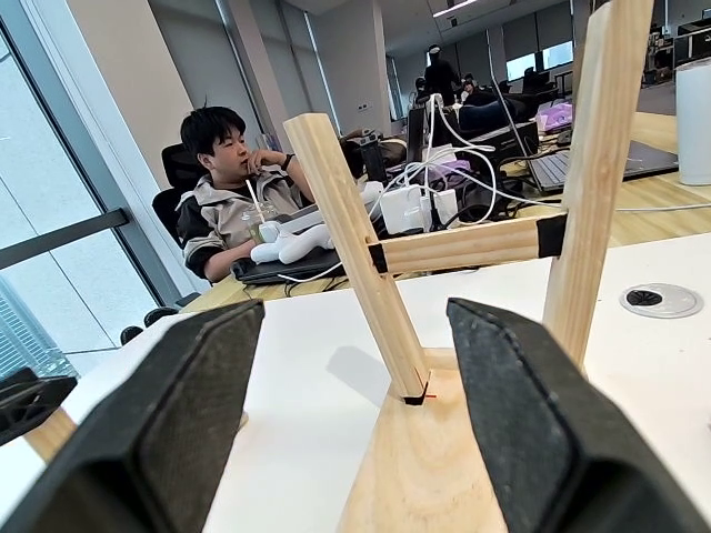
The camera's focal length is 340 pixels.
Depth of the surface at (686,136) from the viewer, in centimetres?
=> 49.7 centimeters
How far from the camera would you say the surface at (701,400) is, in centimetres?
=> 20.8 centimeters
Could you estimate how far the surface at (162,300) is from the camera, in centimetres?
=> 174.9 centimeters
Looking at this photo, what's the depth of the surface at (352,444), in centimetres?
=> 25.8 centimeters
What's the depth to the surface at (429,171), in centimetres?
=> 60.2 centimeters
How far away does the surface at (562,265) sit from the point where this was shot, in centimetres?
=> 18.5 centimeters
